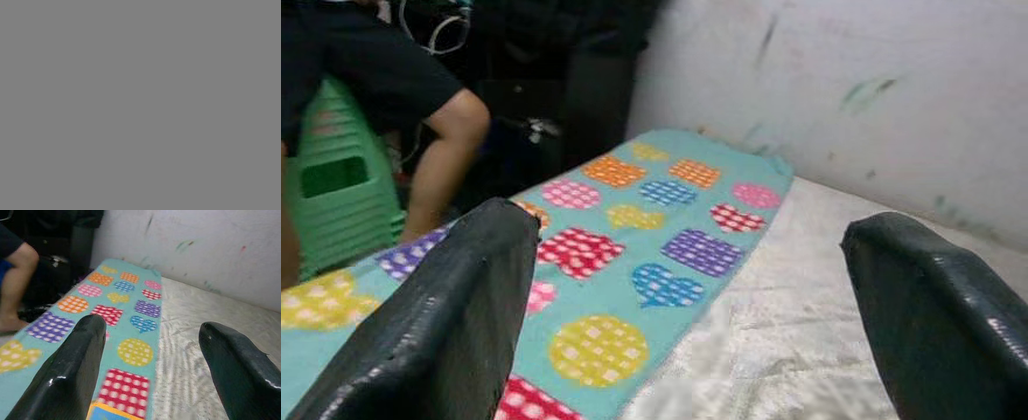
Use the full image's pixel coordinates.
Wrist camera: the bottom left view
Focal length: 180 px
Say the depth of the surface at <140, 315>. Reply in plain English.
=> Somewhere near 31.7in.
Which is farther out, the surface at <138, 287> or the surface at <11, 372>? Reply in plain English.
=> The surface at <138, 287> is farther.
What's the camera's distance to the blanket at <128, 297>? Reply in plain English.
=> It's roughly 35.8in from the lens.
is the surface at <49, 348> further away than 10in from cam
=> yes
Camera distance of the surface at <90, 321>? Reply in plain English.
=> It's about 3.5in away.
